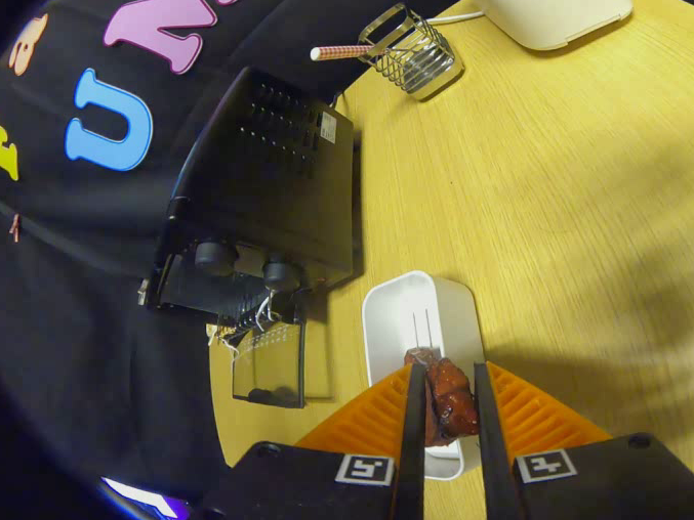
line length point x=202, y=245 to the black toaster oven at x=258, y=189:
7 cm
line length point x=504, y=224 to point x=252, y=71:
35 cm
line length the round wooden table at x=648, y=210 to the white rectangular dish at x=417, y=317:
18 cm
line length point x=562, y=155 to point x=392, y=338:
19 cm
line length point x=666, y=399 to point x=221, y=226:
31 cm
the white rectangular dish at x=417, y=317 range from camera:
24 cm
